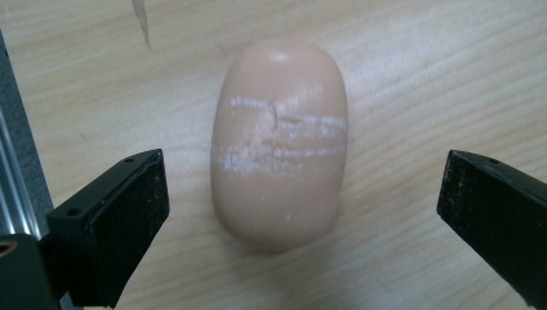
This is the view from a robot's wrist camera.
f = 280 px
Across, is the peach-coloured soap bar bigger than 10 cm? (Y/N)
N.
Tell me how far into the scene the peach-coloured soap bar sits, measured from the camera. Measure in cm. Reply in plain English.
The range from the camera to the peach-coloured soap bar is 11.1 cm.
